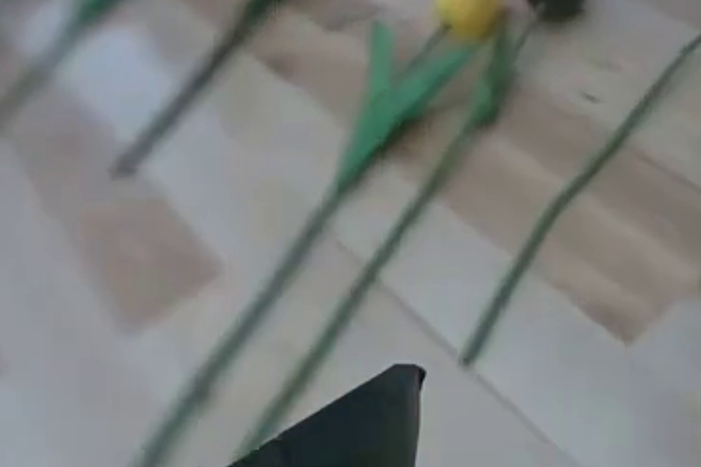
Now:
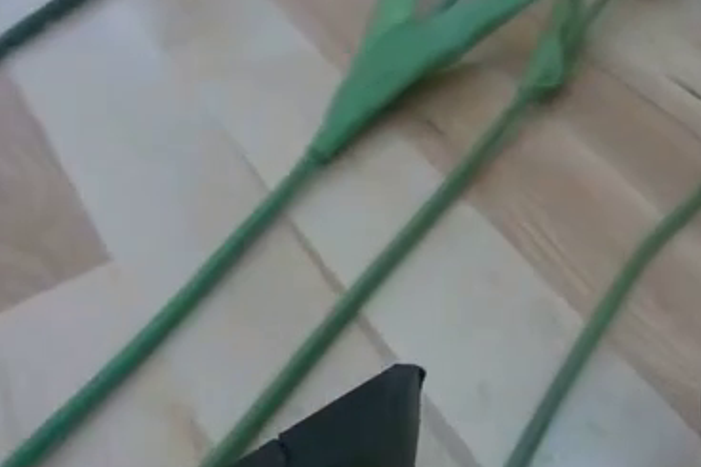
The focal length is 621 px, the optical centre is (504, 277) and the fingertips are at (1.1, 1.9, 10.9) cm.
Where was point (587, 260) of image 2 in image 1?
[518, 223]
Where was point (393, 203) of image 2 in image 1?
[390, 207]
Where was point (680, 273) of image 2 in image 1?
[579, 220]
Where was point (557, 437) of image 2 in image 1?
[499, 327]
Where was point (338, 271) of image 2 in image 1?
[362, 257]
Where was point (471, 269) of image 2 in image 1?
[442, 240]
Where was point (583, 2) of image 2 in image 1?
[509, 47]
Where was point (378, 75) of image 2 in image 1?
[372, 127]
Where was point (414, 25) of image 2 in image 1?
[392, 89]
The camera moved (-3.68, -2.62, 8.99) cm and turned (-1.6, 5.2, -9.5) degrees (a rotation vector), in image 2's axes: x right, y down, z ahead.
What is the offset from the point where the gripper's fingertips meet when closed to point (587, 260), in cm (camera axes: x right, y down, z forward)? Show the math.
In image 1: (518, 223)
Lens distortion: small
Corrected for the turn = (518, 223) rotated by (1.6, -5.2, 9.5) degrees = (472, 204)
Disparity in x = 472 - 587 = -115 px
Pixels from centre = 472 - 504 = -32 px
Depth = (focal length · move right - pixels from centre · move ahead) / disparity = (621 · (-3.68) - (-32) · 8.99) / (-115) = (-2285.28 - (-287.68)) / (-115) = -1997.6 / (-115) = 17.4 cm
Right of the camera = (x - centre x) · depth / focal length = (587 - 504) · 17.4 / 621 = 2.3 cm
Down from the camera = (y - centre y) · depth / focal length = (260 - 277) · 17.4 / 621 = -0.5 cm
Offset = (right, down, depth) - fingertips = (2.3, -0.5, 17.4) - (1.1, 1.9, 10.9) = (1.2, -2.4, 6.5) cm
Would the fingertips close on that exact spot? no
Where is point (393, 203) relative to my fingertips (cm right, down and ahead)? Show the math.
In image 1: (390, 207)
Lens distortion: small
Corrected for the turn = (390, 207) rotated by (1.6, -5.2, 9.5) degrees = (345, 165)
Disparity in x = 345 - 393 = -48 px
Pixels from centre = 345 - 504 = -159 px
Depth = (focal length · move right - pixels from centre · move ahead) / disparity = (621 · (-3.68) - (-159) · 8.99) / (-48) = (-2285.28 - (-1429.41)) / (-48) = -855.87 / (-48) = 17.8 cm
Right of the camera = (x - centre x) · depth / focal length = (393 - 504) · 17.8 / 621 = -3.2 cm
Down from the camera = (y - centre y) · depth / focal length = (203 - 277) · 17.8 / 621 = -2.1 cm
Offset = (right, down, depth) - fingertips = (-3.2, -2.1, 17.8) - (1.1, 1.9, 10.9) = (-4.3, -4.0, 6.9) cm
Would the fingertips close on that exact spot? no
